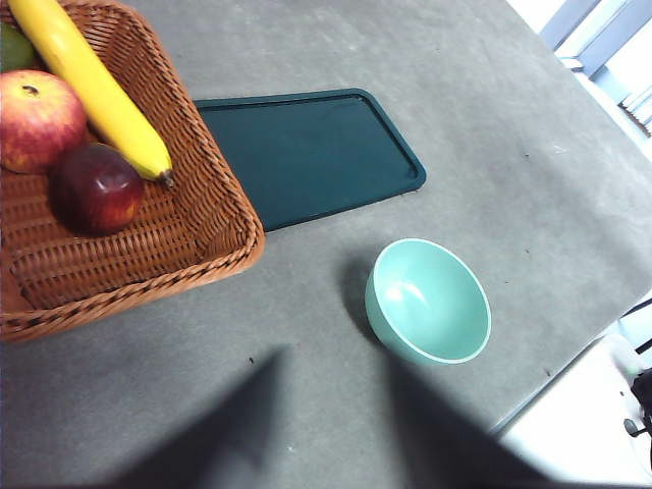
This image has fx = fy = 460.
distance camera the plum at (97, 187)
31.6 cm
I want to know how far the apple at (36, 116) is from the banana at (97, 86).
7.3 cm
Please determine whether the basket at (154, 234) is closer to the camera than the apple at (36, 116). Answer yes or no.
No
What distance separates the banana at (97, 86) from the camera?
37.8 cm
How far from the camera would you say the point at (442, 44) is?
79.7 cm
